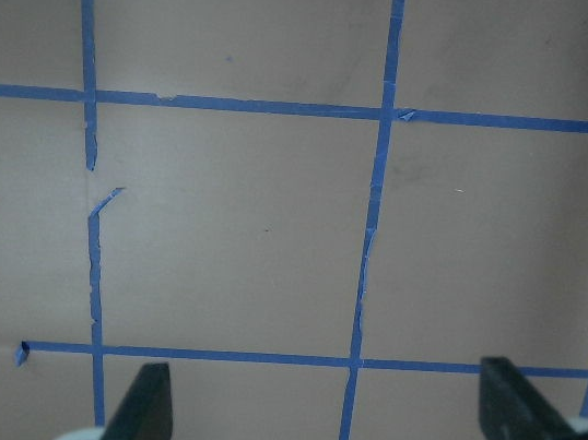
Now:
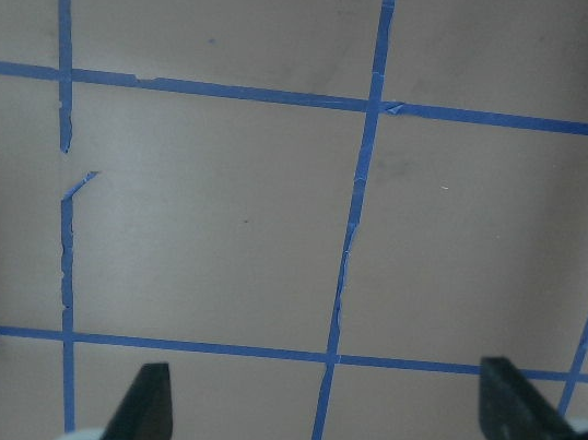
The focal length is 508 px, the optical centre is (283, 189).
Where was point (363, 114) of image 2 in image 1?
[377, 122]
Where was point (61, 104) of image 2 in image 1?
[87, 124]
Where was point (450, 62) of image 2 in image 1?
[460, 68]
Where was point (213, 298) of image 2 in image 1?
[237, 307]
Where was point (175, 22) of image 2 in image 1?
[193, 41]
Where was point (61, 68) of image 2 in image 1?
[86, 90]
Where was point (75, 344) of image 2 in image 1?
[105, 357]
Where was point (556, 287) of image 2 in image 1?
[575, 285]
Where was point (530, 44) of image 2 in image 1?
[537, 47]
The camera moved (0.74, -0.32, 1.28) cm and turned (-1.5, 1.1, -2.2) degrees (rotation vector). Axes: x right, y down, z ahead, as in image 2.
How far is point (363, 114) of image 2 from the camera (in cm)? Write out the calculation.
In image 1: (377, 122)
Lens distortion: small
With the camera's turn undone = (377, 122) rotated by (1.5, -1.1, 2.2) degrees = (370, 112)
Disparity in x = 370 - 363 = 7 px, too small to triangulate
Estimated depth: about 40.8 cm
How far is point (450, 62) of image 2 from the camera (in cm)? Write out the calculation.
In image 1: (460, 68)
Lens distortion: small
With the camera's turn undone = (460, 68) rotated by (1.5, -1.1, 2.2) degrees = (455, 61)
Disparity in x = 455 - 450 = 5 px, too small to triangulate
Estimated depth: about 39.7 cm
